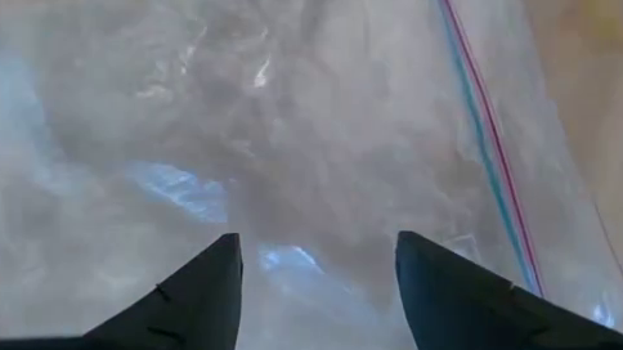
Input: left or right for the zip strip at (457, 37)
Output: right
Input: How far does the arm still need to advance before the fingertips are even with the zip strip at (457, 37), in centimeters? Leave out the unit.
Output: 4.4
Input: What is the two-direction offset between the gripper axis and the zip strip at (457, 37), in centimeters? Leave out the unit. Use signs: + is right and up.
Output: [4.2, 5.3]
